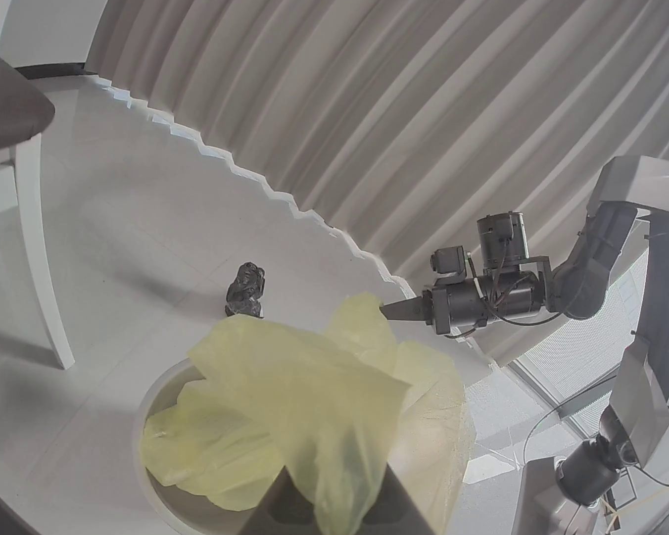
**Is it more than 200 cm from the camera to the surface at [389, 198]?
A. Yes
B. No**
B

**What's the length of the vector from the surface at [290, 107] to the surface at [389, 198]?
A. 33.2 cm
B. 63.7 cm**
B

**How much is the distance from the surface at [320, 317] to the surface at [452, 217]?
A. 79.0 cm
B. 39.7 cm
C. 28.1 cm
D. 56.0 cm**
A

**How far off is the surface at [290, 107] from whoever took this picture?
A. 110.0 cm
B. 159.1 cm
C. 76.0 cm
D. 52.5 cm**
A

